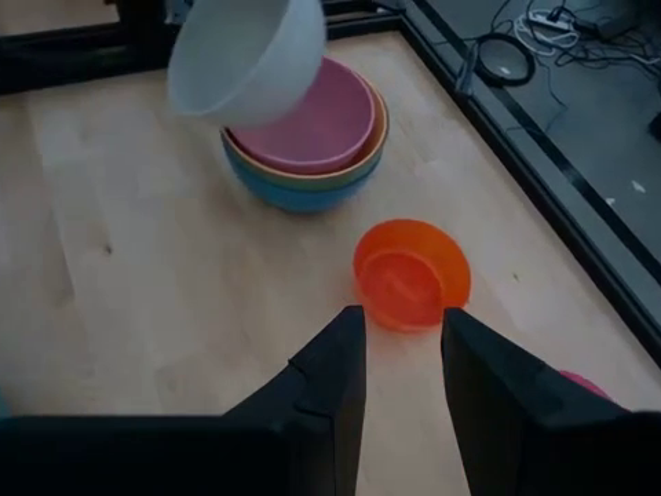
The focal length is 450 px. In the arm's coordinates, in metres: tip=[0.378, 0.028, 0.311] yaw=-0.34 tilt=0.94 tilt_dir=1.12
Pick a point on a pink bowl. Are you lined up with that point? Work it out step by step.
Pink bowl: pixel (311, 117)
Going straight down, the gripper lands at: (311, 473)
Gap right in the picture: about -0.024 m
Gap up in the picture: about 0.322 m
Picture right, in the arm's axes = (cos(yaw), sin(yaw)) = (cos(-0.34), sin(-0.34)) = (0.943, -0.333)
Picture up, in the arm's axes = (-sin(yaw), cos(yaw)) = (0.333, 0.943)
Move = gap right * picture right + gap up * picture up = -0.024 * (0.943, -0.333) + 0.322 * (0.333, 0.943) = (0.085, 0.312) m
New position = tip + move = (0.378, 0.028) + (0.085, 0.312) = (0.463, 0.340) m
Length of the move = sqrt(0.085^2 + 0.312^2) = 0.323 m
Lined up (within 0.02 m)? 0.323 >= 0.02, so no
